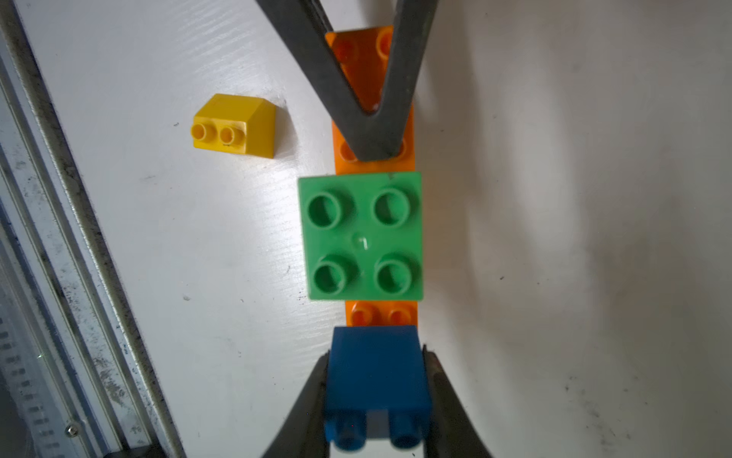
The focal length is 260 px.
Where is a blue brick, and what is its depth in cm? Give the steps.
Location: (377, 392)
Edge pixels: (326, 389), (427, 387)
Size in the image = √((427 − 326)² + (389 − 387)²) = 101 px
True size ≈ 3.0 cm
Depth = focal length × true size ÷ size in the image = 260 × 3.0 ÷ 101 = 7.7 cm
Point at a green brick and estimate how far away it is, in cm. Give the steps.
Location: (359, 212)
Edge pixels: (359, 174), (361, 299)
Size in the image = √((361 − 359)² + (299 − 174)²) = 125 px
True size ≈ 3.8 cm
Depth = focal length × true size ÷ size in the image = 260 × 3.8 ÷ 125 = 7.9 cm
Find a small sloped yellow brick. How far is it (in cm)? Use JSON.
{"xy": [232, 126], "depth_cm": 13.4}
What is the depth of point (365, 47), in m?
0.087
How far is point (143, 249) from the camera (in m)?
0.183
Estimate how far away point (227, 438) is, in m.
0.201
